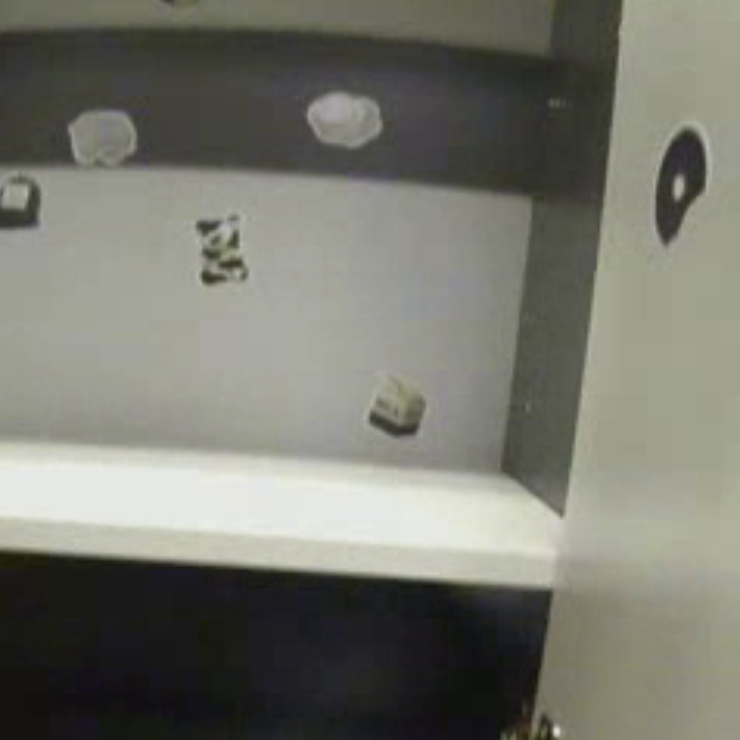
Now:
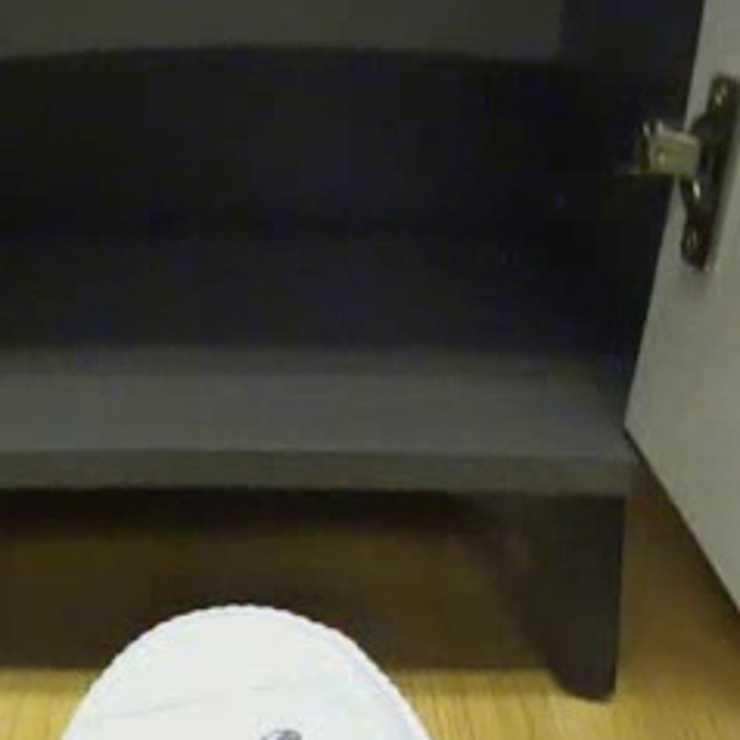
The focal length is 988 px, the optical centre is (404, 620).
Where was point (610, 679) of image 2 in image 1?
out of view
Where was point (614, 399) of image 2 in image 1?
out of view
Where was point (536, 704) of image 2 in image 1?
out of view
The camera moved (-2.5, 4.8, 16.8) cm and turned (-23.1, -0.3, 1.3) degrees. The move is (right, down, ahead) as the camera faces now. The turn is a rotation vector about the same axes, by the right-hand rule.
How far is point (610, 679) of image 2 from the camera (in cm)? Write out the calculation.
Match in image 1: out of view, so can't triangulate
Estimated depth ≈ 41.4 cm
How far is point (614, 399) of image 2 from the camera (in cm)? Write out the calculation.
Match in image 1: out of view, so can't triangulate
Estimated depth ≈ 36.0 cm
